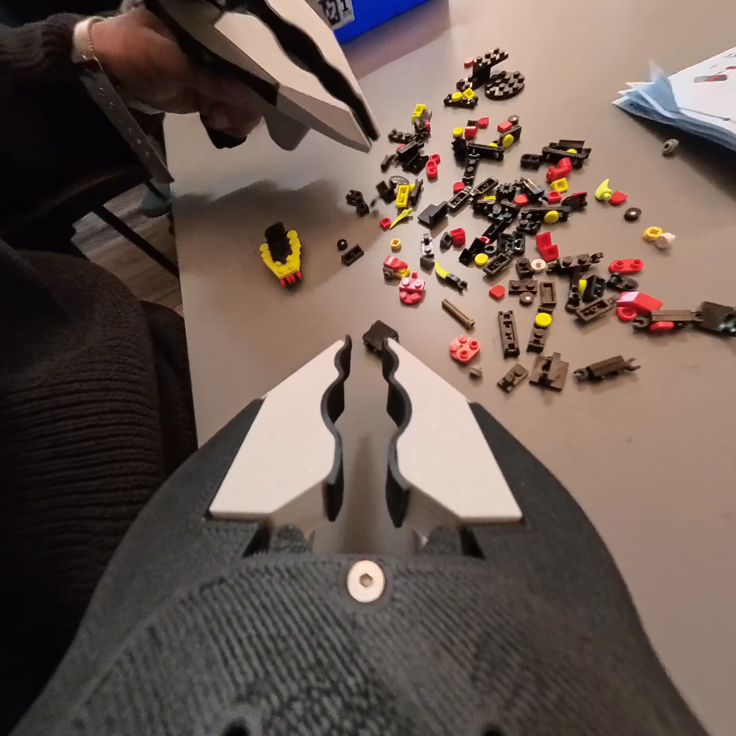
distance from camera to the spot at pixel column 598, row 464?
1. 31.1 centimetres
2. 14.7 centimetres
2
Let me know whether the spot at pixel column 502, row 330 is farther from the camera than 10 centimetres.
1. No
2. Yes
2
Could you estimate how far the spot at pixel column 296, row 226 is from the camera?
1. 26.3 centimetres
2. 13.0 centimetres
1
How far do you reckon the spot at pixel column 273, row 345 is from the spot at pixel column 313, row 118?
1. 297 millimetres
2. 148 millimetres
2
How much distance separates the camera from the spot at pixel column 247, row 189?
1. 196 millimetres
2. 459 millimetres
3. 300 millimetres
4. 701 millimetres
3
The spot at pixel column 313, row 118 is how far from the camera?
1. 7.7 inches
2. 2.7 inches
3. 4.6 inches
1
